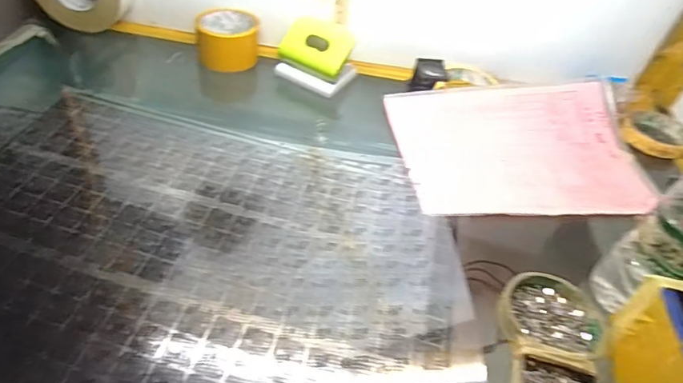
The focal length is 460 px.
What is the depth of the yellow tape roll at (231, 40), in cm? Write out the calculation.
Edge pixels: (227, 8), (227, 73)
True size ≈ 9.9 cm
Apparent size = 73 - 8 = 65 px
Depth = focal length · true size / apparent size = 460 · 9.9 / 65 = 70.1 cm
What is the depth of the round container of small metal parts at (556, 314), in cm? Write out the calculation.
Edge pixels: (499, 303), (602, 323)
True size ≈ 9.2 cm
Apparent size = √((602 - 499)² + (323 - 303)²) = 105 px
Depth = focal length · true size / apparent size = 460 · 9.2 / 105 = 40.3 cm
